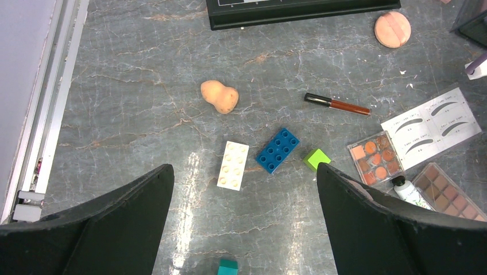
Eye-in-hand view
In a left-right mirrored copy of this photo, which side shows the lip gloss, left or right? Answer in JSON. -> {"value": "left"}
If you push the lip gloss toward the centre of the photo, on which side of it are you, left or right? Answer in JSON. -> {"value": "right"}
